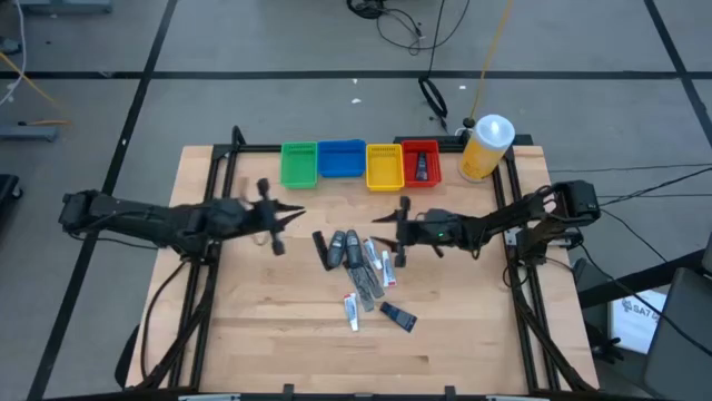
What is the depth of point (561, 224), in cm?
69.3
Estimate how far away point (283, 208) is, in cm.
82.9
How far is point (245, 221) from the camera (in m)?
0.79
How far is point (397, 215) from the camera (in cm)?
88.9
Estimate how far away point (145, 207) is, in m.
0.74
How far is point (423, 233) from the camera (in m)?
0.86
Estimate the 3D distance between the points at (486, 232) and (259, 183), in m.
0.53
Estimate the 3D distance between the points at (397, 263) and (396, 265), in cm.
0.6
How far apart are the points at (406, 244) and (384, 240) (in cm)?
8.6
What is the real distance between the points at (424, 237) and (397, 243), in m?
0.07
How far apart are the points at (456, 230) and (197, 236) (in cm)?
57.4
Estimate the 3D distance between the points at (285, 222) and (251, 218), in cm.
7.6
